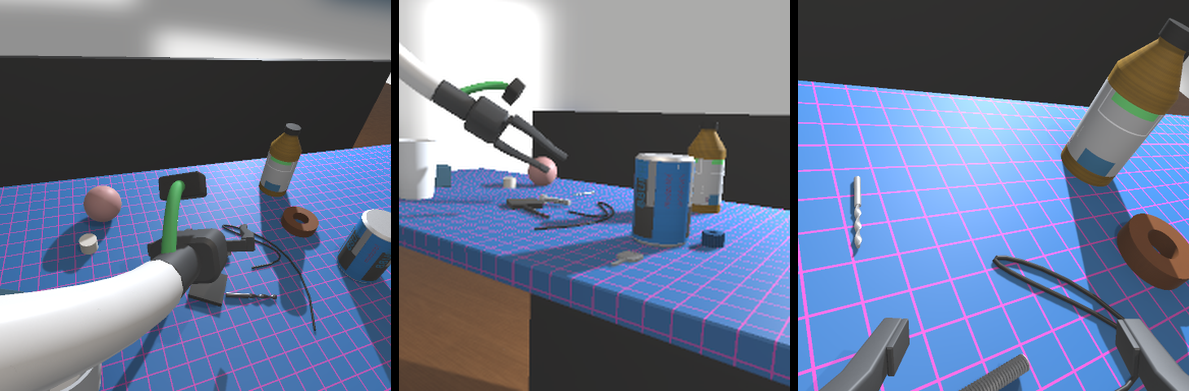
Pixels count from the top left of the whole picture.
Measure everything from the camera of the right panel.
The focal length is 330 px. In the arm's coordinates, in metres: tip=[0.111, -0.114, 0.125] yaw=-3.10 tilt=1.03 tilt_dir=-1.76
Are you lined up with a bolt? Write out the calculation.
Bolt: pixel (1001, 376)
Spot straight below the gripper: (962, 386)
Gap right in the picture ≈ 0.017 m
Gap up in the picture ≈ 0.003 m
Picture right, in the arm's axes = (cos(yaw), sin(yaw)) = (cos(-3.10), sin(-3.10)) = (-0.999, -0.042)
Picture up, in the arm's axes = (-sin(yaw), cos(yaw)) = (0.042, -0.999)
Move = gap right * picture right + gap up * picture up = 0.017 * (-0.999, -0.042) + 0.003 * (0.042, -0.999) = (-0.017, -0.004) m
New position = tip + move = (0.111, -0.114) + (-0.017, -0.004) = (0.094, -0.118) m
Distance to move = sqrt((-0.017)^2 + (-0.004)^2) = 0.017 m
Lined up (within 0.02 m)? 0.017 < 0.02, so yes
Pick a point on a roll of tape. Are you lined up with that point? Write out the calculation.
Roll of tape: pixel (1150, 259)
Spot straight below the gripper: (962, 386)
Gap right in the picture ≈ 0.143 m
Gap up in the picture ≈ 0.104 m
Picture right, in the arm's axes = (cos(yaw), sin(yaw)) = (cos(-3.10), sin(-3.10)) = (-0.999, -0.042)
Picture up, in the arm's axes = (-sin(yaw), cos(yaw)) = (0.042, -0.999)
Move = gap right * picture right + gap up * picture up = 0.143 * (-0.999, -0.042) + 0.104 * (0.042, -0.999) = (-0.138, -0.110) m
New position = tip + move = (0.111, -0.114) + (-0.138, -0.110) = (-0.027, -0.224) m
Distance to move = sqrt((-0.138)^2 + (-0.110)^2) = 0.176 m
Lined up (within 0.02 m)? 0.176 >= 0.02, so no
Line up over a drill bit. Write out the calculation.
Drill bit: pixel (858, 211)
Spot straight below the gripper: (962, 386)
Gap right in the picture ≈ -0.082 m
Gap up in the picture ≈ 0.093 m
Picture right, in the arm's axes = (cos(yaw), sin(yaw)) = (cos(-3.10), sin(-3.10)) = (-0.999, -0.042)
Picture up, in the arm's axes = (-sin(yaw), cos(yaw)) = (0.042, -0.999)
Move = gap right * picture right + gap up * picture up = -0.082 * (-0.999, -0.042) + 0.093 * (0.042, -0.999) = (0.086, -0.089) m
New position = tip + move = (0.111, -0.114) + (0.086, -0.089) = (0.197, -0.203) m
Distance to move = sqrt(0.086^2 + (-0.089)^2) = 0.124 m
Already lined up (within 0.02 m)? 0.124 >= 0.02, so no
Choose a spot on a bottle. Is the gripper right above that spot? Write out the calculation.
Bottle: pixel (1128, 106)
Spot straight below the gripper: (962, 386)
Gap right in the picture ≈ 0.103 m
Gap up in the picture ≈ 0.209 m
Picture right, in the arm's axes = (cos(yaw), sin(yaw)) = (cos(-3.10), sin(-3.10)) = (-0.999, -0.042)
Picture up, in the arm's axes = (-sin(yaw), cos(yaw)) = (0.042, -0.999)
Move = gap right * picture right + gap up * picture up = 0.103 * (-0.999, -0.042) + 0.209 * (0.042, -0.999) = (-0.094, -0.213) m
New position = tip + move = (0.111, -0.114) + (-0.094, -0.213) = (0.017, -0.327) m
Distance to move = sqrt((-0.094)^2 + (-0.213)^2) = 0.233 m
Lined up (within 0.02 m)? 0.233 >= 0.02, so no
